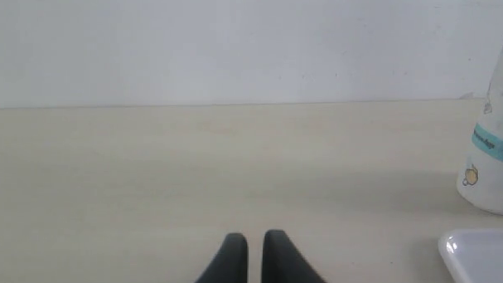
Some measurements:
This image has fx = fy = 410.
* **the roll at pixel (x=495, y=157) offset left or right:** 234 millimetres to the right.
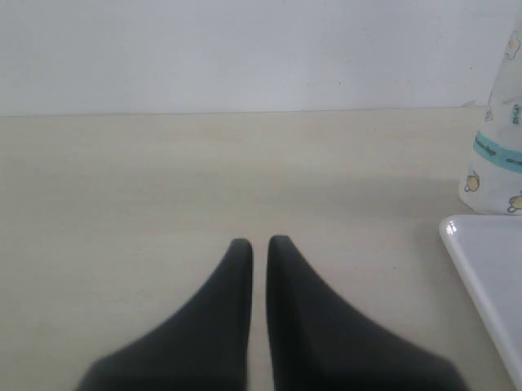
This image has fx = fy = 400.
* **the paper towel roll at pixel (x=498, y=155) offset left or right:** 233 millimetres to the right.
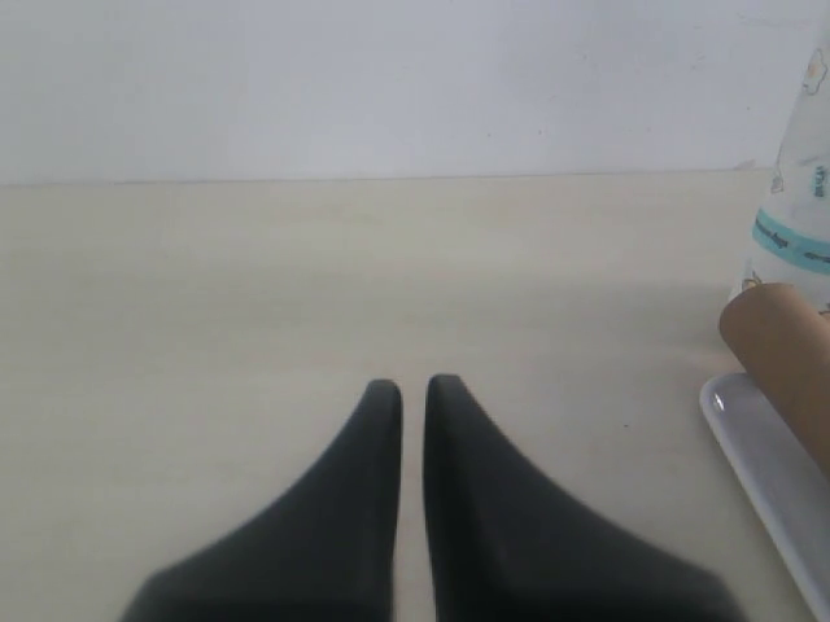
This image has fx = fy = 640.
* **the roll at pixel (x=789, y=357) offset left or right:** 192 millimetres to the right.
